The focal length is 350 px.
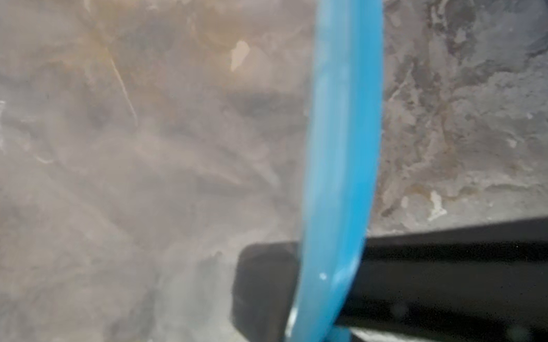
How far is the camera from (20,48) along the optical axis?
101 millimetres

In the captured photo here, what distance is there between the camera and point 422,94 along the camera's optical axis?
0.626ft

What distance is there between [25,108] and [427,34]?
0.600 feet

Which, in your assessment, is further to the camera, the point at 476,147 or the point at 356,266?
the point at 476,147

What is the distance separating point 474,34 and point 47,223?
217mm

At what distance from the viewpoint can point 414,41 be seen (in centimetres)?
18.9

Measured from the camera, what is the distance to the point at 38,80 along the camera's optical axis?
104mm

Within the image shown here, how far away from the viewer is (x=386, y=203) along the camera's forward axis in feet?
0.585

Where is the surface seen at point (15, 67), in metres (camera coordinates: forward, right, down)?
(0.100, -0.086, -0.033)

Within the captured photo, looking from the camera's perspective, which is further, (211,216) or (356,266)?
(211,216)

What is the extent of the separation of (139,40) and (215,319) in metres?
0.104

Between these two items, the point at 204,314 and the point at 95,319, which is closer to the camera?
the point at 95,319

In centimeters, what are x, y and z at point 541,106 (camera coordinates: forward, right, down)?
(23.2, 13.6, -3.2)

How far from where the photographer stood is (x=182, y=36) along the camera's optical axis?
131 mm

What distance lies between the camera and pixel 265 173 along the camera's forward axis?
0.485 ft

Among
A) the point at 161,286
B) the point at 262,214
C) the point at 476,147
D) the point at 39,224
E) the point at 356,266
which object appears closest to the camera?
the point at 356,266

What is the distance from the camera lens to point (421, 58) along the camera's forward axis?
7.54 inches

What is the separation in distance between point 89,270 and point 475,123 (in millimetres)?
194

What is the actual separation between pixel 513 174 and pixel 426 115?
6.1cm

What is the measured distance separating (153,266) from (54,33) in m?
0.086

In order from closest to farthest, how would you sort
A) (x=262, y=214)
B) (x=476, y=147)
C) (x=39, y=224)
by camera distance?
1. (x=39, y=224)
2. (x=262, y=214)
3. (x=476, y=147)

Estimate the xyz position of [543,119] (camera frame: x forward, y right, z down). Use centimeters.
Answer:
(23.3, 13.7, -2.6)

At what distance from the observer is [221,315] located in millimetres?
136
